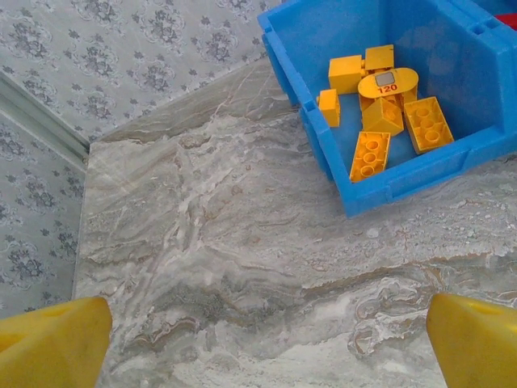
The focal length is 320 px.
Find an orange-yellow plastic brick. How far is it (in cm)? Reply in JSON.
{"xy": [372, 149], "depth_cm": 32.7}
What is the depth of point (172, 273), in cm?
36.3
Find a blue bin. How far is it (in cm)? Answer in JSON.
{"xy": [460, 50], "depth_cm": 26.7}
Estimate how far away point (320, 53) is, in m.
0.395
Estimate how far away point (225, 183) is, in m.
0.403
